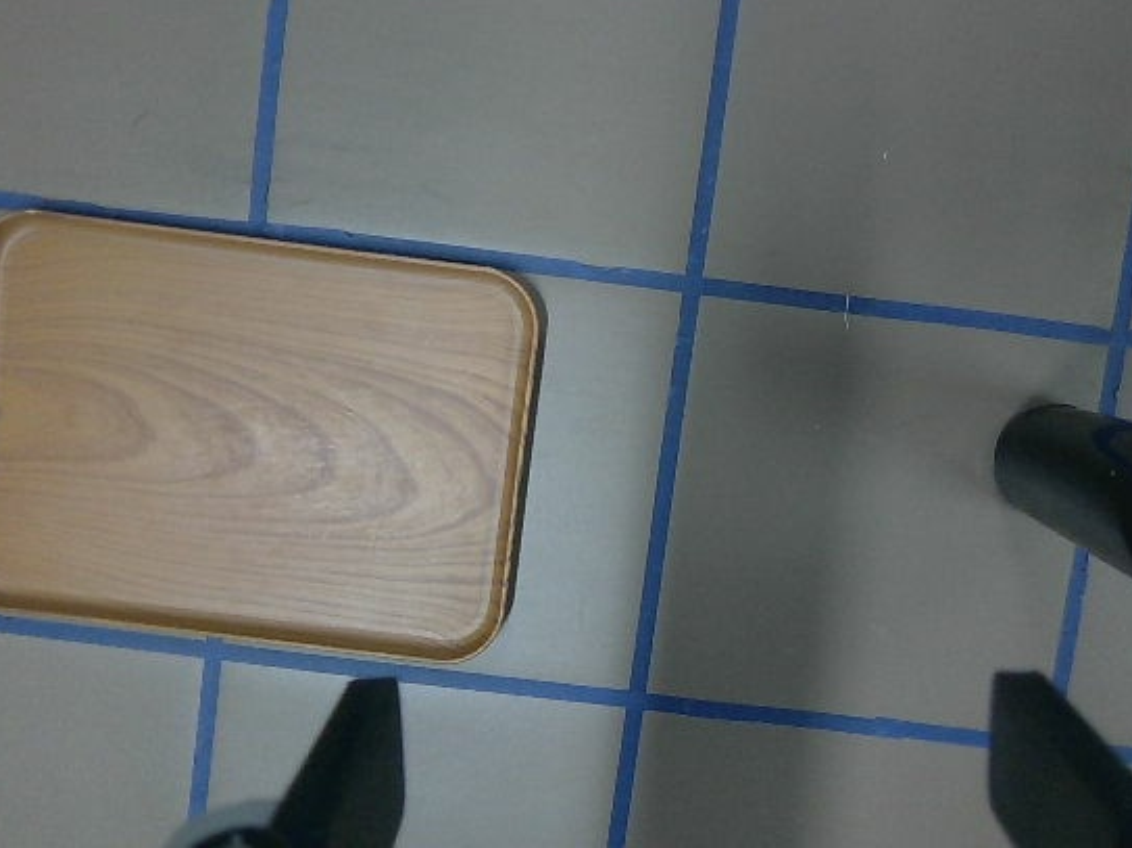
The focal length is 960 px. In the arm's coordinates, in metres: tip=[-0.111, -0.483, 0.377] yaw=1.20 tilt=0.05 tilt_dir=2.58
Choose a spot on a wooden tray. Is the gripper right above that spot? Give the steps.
Wooden tray: at (236, 436)
Spot straight below the gripper: (631, 411)
Offset right in the image ~ -0.221 m
Offset up in the image ~ -0.012 m
Image right, in the arm's axes = (cos(yaw), sin(yaw)) = (cos(1.20), sin(1.20)) = (0.362, 0.932)
Image up, in the arm's axes = (-sin(yaw), cos(yaw)) = (-0.932, 0.362)
Move = offset right * image right + offset up * image up = -0.221 * (0.362, 0.932) + (-0.012) * (-0.932, 0.362) = (-0.069, -0.210) m
Target = tip + move = (-0.111, -0.483) + (-0.069, -0.210) = (-0.180, -0.693) m
Length of the move = sqrt((-0.069)**2 + (-0.210)**2) = 0.221 m
Lined up (within 0.02 m)? 0.221 >= 0.02, so no
